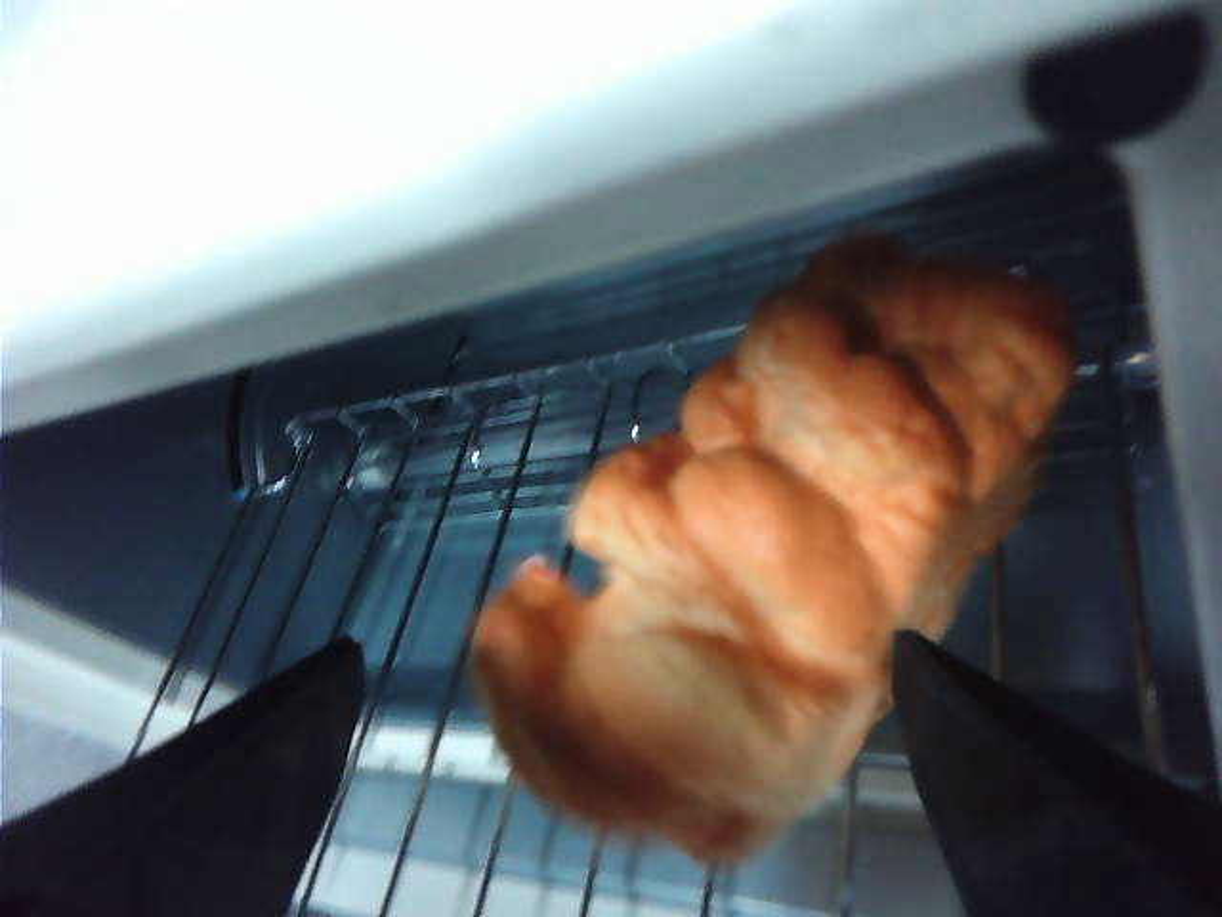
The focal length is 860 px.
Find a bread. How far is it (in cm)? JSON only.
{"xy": [802, 554], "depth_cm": 11.3}
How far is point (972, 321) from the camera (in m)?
0.124
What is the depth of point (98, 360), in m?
0.091
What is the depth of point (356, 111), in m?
0.069
